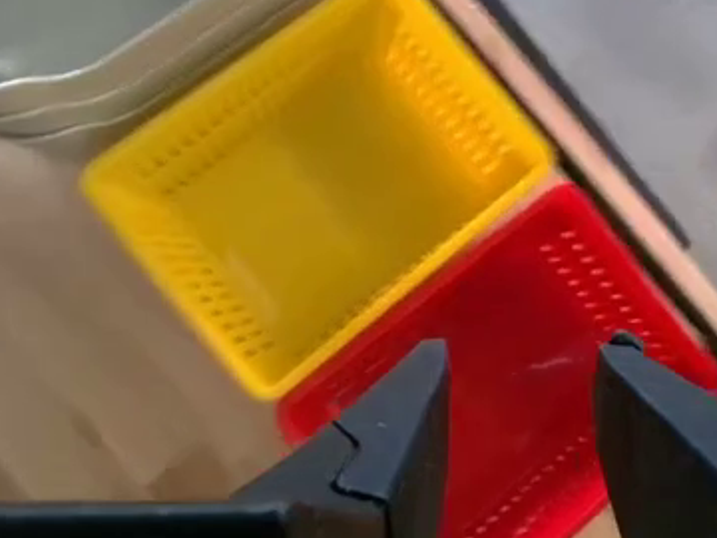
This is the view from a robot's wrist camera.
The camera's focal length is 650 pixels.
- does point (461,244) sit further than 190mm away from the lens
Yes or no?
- Yes
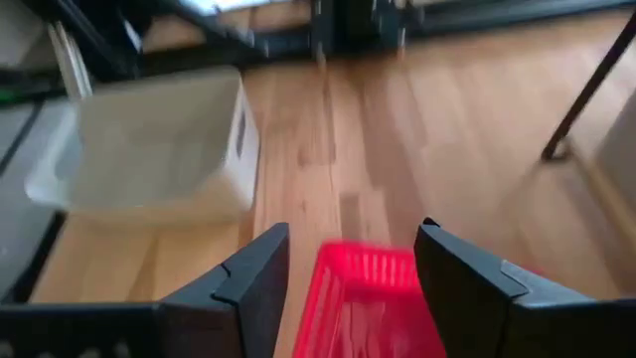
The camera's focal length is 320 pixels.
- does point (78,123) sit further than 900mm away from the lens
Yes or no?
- No
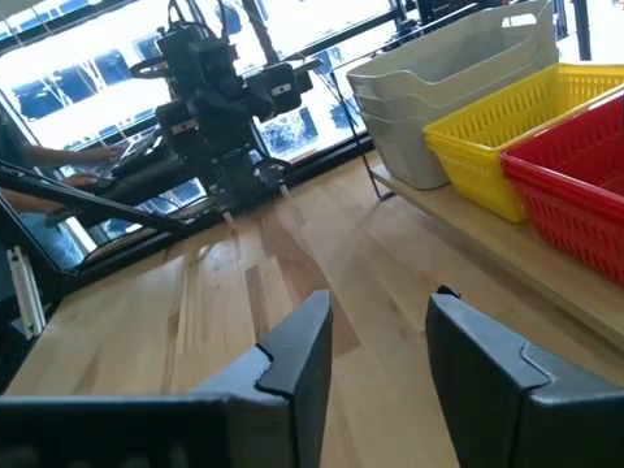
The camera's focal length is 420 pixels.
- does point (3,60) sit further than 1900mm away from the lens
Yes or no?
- Yes
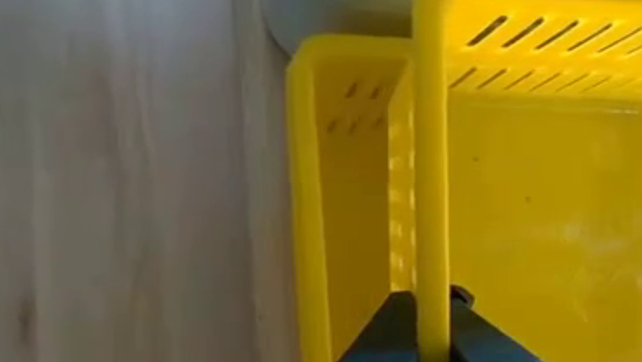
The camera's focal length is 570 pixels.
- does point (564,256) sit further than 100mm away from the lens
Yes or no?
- Yes
